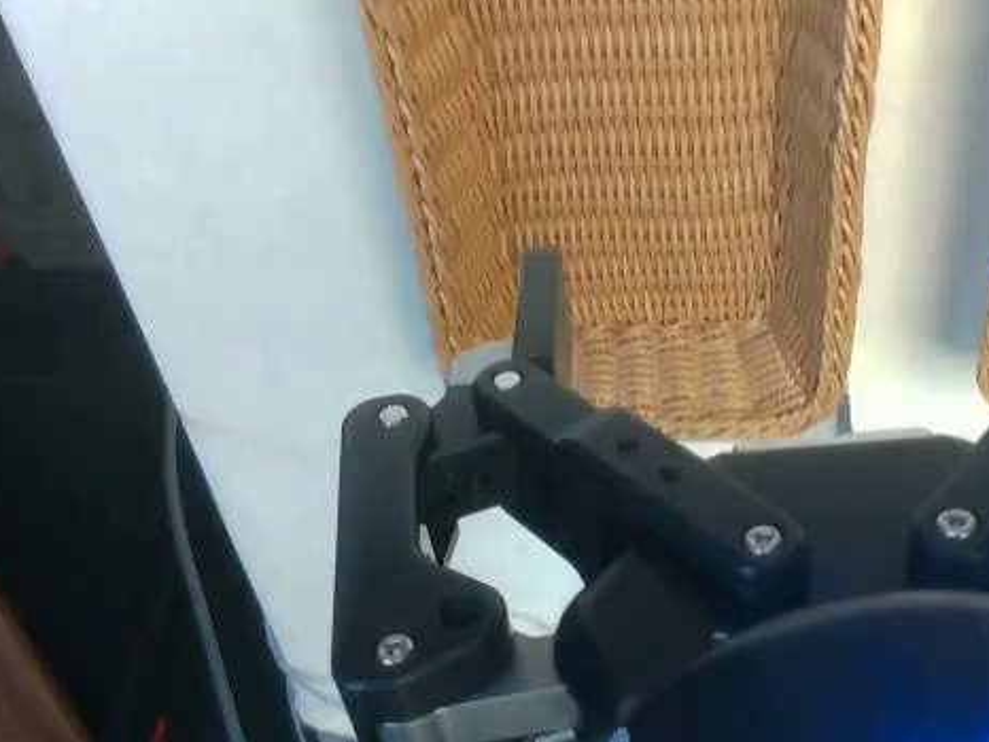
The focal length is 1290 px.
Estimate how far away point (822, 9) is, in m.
0.52
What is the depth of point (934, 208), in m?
0.63
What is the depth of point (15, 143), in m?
1.33
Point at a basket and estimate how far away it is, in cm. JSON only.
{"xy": [627, 77], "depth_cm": 57.3}
